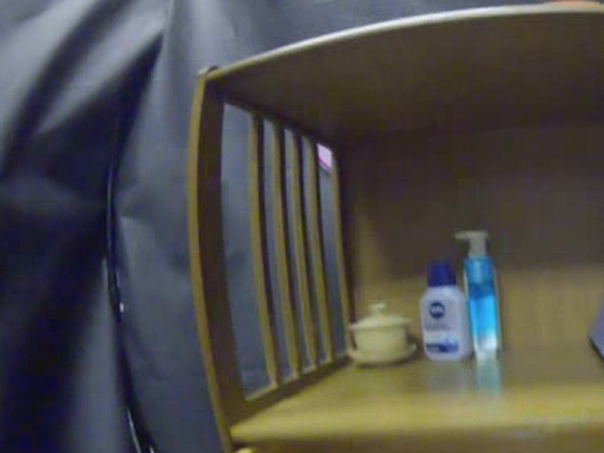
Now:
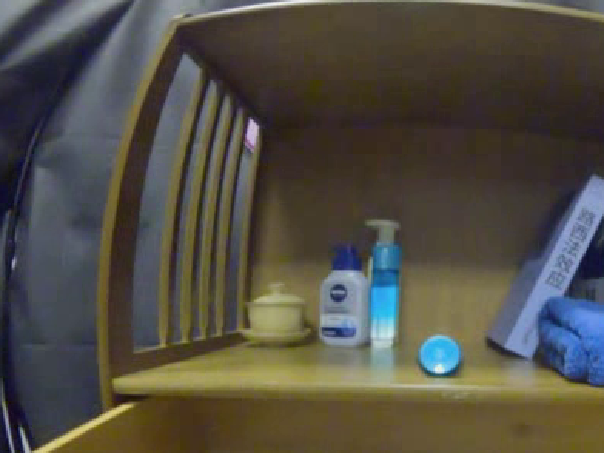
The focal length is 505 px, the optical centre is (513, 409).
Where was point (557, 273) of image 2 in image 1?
out of view
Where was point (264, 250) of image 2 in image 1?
[361, 268]
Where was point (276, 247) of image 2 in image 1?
[373, 264]
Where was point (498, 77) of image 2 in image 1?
[553, 76]
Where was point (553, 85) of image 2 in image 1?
out of view
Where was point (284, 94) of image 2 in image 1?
[345, 117]
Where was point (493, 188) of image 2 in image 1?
[579, 184]
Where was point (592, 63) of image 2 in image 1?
out of view
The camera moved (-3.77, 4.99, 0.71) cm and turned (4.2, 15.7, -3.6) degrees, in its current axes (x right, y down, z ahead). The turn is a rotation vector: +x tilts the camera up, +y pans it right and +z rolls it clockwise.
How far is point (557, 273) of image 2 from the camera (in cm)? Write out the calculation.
Match in image 1: out of view, so can't triangulate
Depth ≈ 53.9 cm
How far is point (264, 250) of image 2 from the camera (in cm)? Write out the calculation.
Match in image 1: (361, 268)
Lens distortion: too large to triangulate
Depth ≈ 62.3 cm
